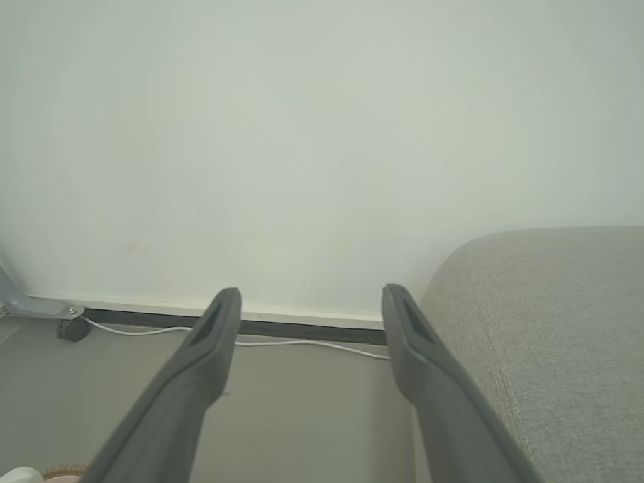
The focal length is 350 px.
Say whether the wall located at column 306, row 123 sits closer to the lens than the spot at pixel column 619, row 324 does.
No
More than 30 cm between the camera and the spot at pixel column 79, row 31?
Yes
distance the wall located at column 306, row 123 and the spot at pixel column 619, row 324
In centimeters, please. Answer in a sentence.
It comes to 44.5 cm.
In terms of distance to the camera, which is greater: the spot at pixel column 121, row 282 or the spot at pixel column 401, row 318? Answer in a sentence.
I think the spot at pixel column 121, row 282.
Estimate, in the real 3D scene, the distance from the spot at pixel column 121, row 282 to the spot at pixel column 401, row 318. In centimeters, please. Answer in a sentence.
The distance is about 85.2 cm.
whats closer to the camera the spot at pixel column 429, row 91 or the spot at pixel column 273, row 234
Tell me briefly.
Going with the spot at pixel column 429, row 91.
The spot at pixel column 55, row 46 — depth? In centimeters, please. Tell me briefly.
53.0 cm.
